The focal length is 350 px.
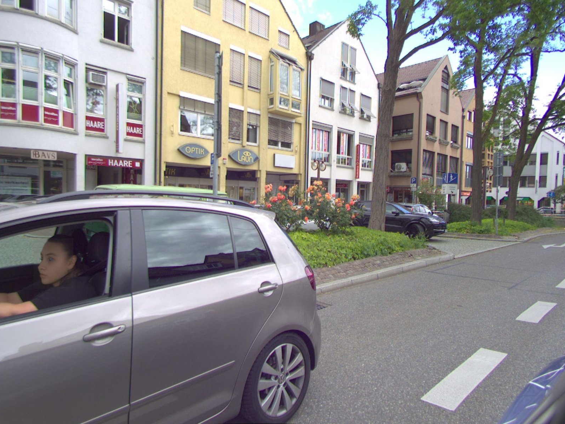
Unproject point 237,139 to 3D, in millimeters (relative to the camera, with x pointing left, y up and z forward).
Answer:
(2772, 4292, 21261)

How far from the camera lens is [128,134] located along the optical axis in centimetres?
1657

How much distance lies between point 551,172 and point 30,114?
66046 mm

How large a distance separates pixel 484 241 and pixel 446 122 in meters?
25.9

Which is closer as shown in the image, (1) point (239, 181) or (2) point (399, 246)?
(2) point (399, 246)

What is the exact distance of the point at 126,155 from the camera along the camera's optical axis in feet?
53.8

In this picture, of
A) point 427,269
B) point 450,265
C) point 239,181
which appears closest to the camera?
point 427,269

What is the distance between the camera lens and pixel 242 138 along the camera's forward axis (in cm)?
2144

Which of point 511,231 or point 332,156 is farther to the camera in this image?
point 332,156

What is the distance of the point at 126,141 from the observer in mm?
16363

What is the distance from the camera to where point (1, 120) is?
42.1 ft

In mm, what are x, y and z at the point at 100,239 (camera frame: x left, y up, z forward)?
(1110, -159, 2074)

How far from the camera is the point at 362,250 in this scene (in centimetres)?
864

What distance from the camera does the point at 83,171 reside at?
15.0 metres

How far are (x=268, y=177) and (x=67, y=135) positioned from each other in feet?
47.6

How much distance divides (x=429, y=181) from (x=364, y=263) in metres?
24.8

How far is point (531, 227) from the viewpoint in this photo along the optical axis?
2038 centimetres

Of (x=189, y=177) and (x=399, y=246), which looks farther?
(x=189, y=177)

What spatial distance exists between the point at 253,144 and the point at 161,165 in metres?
6.63

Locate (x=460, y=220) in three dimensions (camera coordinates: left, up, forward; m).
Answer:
(-10.18, -0.45, 20.90)

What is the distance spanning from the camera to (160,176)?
17.6 metres

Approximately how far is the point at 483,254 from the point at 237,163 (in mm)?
13973

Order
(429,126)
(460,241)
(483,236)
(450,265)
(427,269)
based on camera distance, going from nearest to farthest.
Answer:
(427,269) < (450,265) < (460,241) < (483,236) < (429,126)
